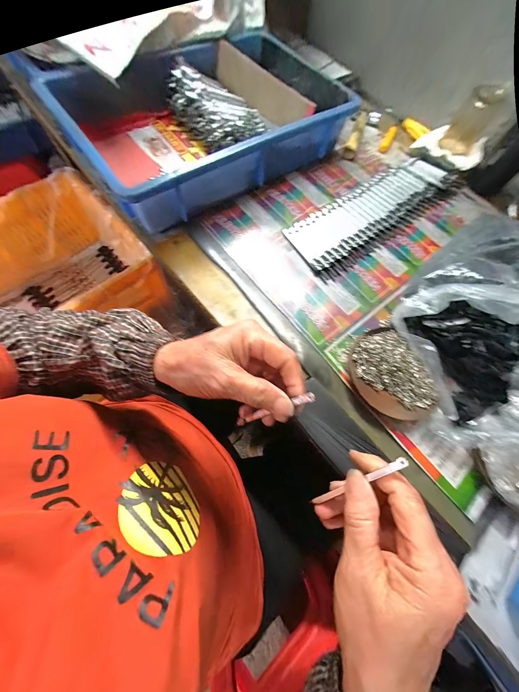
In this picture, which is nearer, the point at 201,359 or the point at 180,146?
the point at 201,359

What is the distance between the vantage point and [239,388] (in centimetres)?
16.5

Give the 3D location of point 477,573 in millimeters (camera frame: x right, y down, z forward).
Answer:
(220, 230, 227)

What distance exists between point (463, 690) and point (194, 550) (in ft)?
1.28

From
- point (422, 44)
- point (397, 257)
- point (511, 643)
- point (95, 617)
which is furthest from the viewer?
point (422, 44)

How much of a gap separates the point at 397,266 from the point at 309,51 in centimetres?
54.3

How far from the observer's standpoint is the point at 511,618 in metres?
0.22

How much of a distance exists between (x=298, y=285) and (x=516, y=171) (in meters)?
0.46

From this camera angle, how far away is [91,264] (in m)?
0.67

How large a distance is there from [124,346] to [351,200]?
42.9cm

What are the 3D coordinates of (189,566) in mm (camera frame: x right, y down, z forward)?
(-56, 176, 179)

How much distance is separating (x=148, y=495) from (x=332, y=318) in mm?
287

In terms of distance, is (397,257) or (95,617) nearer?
(95,617)

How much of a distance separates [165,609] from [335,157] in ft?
2.09

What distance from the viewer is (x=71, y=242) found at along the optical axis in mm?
630

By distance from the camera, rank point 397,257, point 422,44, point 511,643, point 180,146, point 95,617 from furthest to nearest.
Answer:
point 422,44 → point 180,146 → point 397,257 → point 511,643 → point 95,617

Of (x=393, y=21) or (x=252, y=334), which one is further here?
(x=393, y=21)

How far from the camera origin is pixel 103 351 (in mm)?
187

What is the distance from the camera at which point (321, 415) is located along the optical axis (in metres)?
0.26

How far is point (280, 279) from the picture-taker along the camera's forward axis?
32.8cm

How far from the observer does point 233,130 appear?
0.36 meters

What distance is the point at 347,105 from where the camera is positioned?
0.36m

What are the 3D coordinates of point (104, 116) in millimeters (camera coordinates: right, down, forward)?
(-271, -400, 392)
